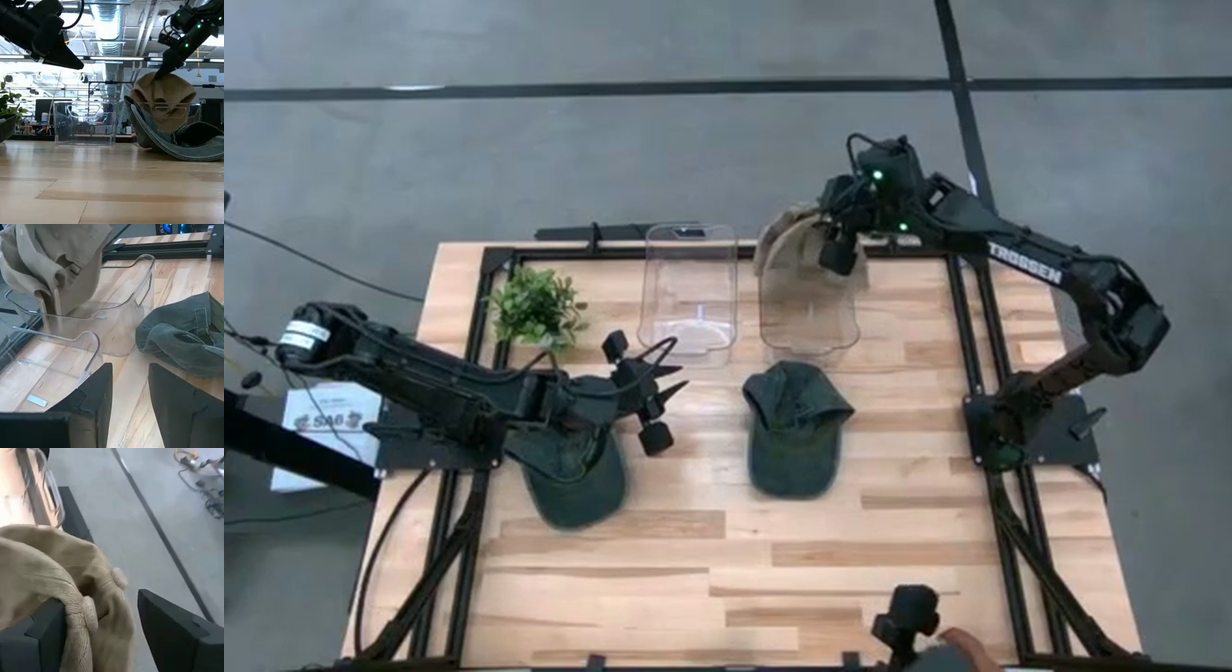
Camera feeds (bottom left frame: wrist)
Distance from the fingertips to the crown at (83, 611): 2.3 cm.
